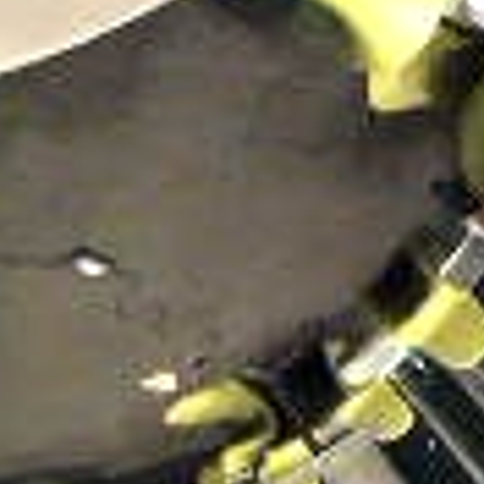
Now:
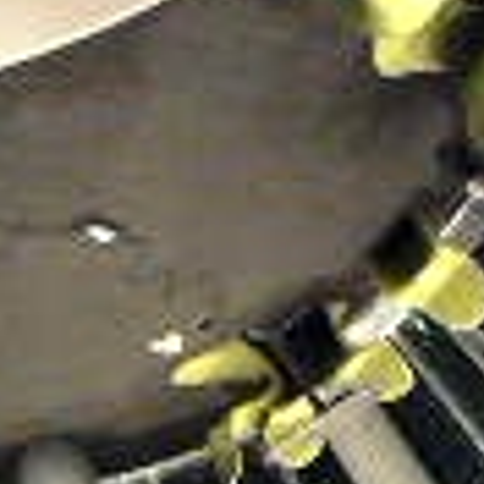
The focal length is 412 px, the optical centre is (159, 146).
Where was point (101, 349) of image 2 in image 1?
[92, 384]
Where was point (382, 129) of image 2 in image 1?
[377, 166]
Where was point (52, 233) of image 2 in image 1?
[42, 265]
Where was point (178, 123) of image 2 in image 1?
[171, 157]
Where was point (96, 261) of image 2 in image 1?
[87, 294]
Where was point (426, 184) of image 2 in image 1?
[423, 221]
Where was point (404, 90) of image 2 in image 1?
[398, 126]
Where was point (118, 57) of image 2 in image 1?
[113, 93]
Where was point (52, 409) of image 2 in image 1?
[41, 445]
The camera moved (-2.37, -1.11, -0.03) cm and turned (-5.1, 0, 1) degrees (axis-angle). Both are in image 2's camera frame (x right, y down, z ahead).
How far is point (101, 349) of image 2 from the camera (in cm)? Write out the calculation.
In image 1: (92, 384)
Lens distortion: too large to triangulate
Estimated depth ≈ 191.7 cm
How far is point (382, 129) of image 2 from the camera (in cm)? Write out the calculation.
In image 1: (377, 166)
Lens distortion: too large to triangulate
Estimated depth ≈ 179.1 cm
